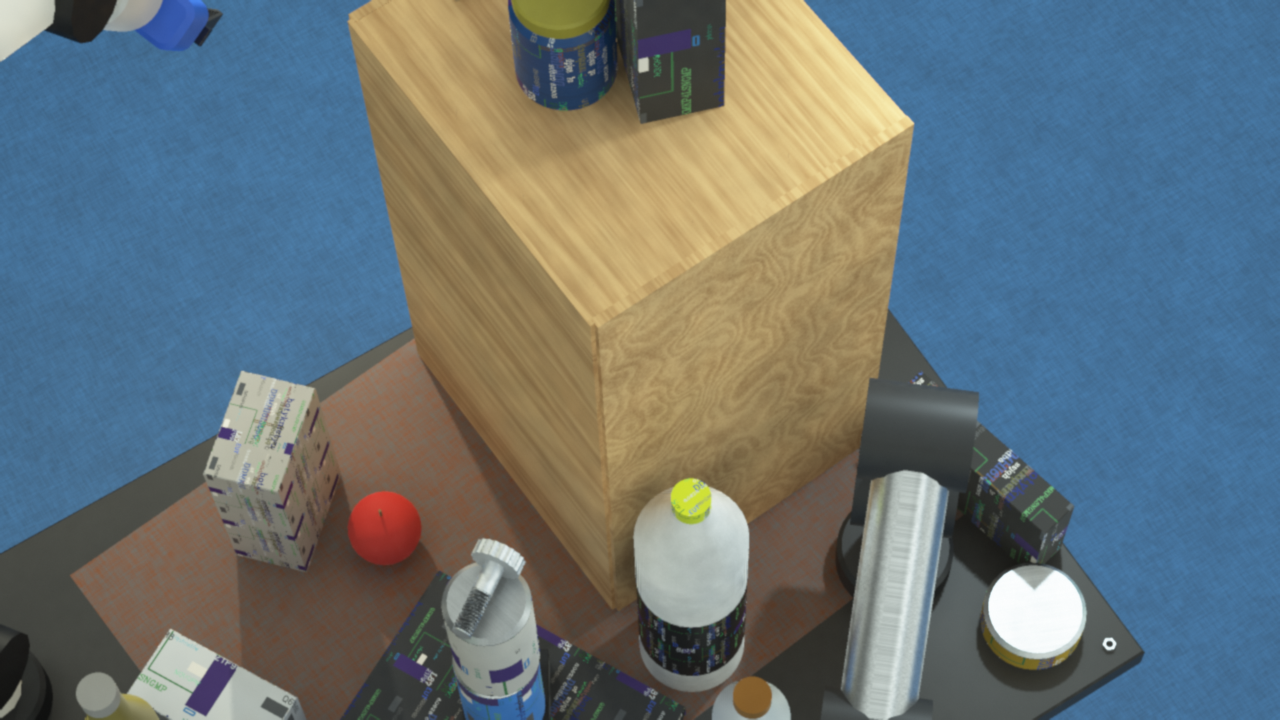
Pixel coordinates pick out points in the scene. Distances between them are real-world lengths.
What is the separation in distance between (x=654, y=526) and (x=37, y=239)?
148.1 centimetres

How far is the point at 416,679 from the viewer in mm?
2221

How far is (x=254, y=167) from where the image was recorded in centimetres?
330.4

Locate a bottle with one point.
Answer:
(691, 585)

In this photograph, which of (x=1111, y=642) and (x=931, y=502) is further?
(x=1111, y=642)

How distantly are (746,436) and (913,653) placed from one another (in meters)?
0.248

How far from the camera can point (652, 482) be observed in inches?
81.68

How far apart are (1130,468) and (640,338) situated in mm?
1394

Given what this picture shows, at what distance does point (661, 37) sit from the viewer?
1759 mm

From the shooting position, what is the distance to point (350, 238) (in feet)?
10.690

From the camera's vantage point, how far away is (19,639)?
212.8cm

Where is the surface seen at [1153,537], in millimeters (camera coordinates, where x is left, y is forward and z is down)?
(-587, 3069, 203)

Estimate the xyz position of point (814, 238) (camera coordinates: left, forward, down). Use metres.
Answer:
(-0.123, 1.896, -0.086)

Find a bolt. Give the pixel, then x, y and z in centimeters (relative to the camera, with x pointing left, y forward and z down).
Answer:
(486,581), at (11.1, 193.4, 16.0)

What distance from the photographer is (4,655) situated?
2.109 m

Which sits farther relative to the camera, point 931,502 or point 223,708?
point 223,708

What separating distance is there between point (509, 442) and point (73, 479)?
41.07 inches

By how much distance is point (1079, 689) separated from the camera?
222.7 centimetres

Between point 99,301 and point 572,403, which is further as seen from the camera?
point 99,301
